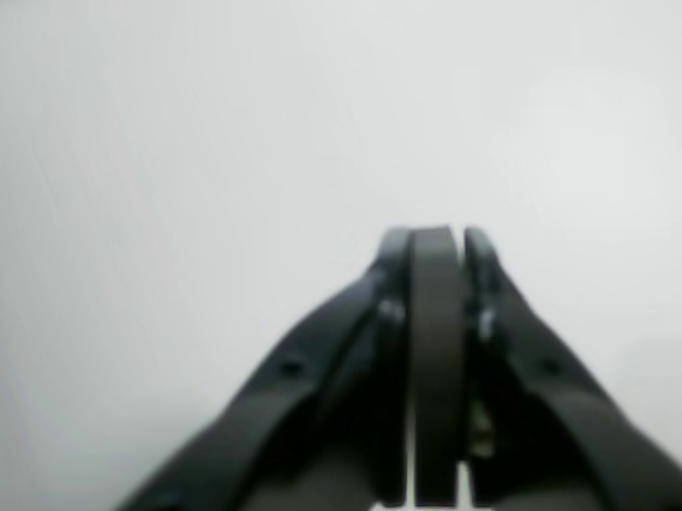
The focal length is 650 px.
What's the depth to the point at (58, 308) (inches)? Approx. 10.3 inches.
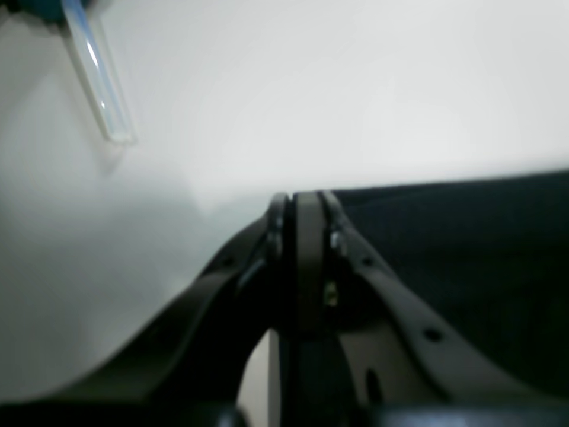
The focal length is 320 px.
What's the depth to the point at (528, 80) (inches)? Approx. 7.3 inches.
